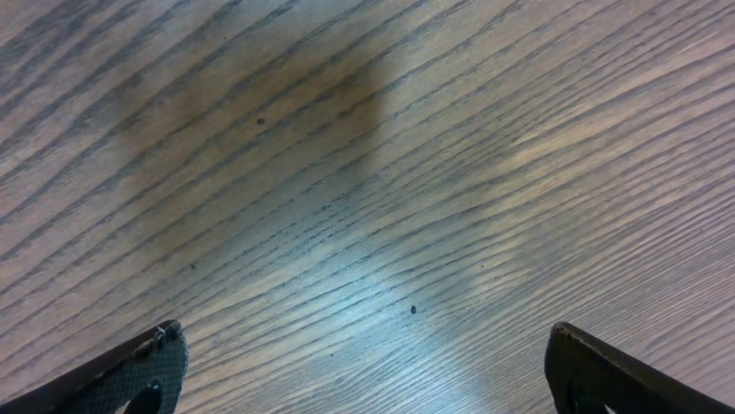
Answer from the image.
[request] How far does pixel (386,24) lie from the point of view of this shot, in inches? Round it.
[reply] Close to 5 in.
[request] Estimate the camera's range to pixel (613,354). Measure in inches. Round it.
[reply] It's roughly 3 in from the lens.
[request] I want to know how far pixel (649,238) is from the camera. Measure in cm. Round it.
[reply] 19 cm.
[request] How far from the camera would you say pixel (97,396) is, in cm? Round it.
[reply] Approximately 6 cm.
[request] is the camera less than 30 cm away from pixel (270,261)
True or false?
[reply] true
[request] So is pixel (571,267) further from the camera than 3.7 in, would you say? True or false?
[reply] true
